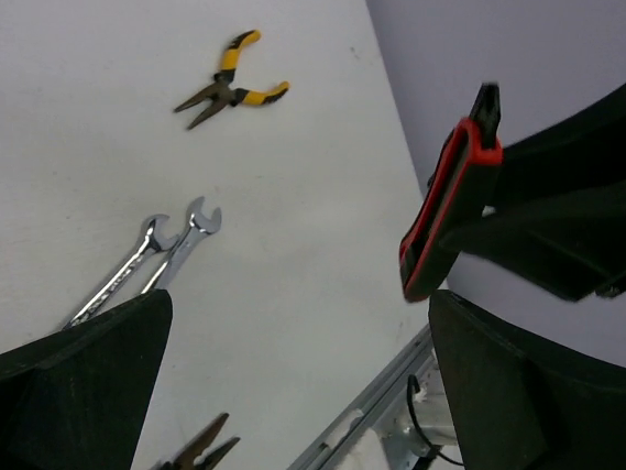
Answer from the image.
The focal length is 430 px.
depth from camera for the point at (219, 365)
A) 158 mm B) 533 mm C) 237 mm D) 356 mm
D) 356 mm
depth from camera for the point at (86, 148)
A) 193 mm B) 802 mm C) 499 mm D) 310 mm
D) 310 mm
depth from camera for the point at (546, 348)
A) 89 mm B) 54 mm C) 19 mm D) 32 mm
A) 89 mm
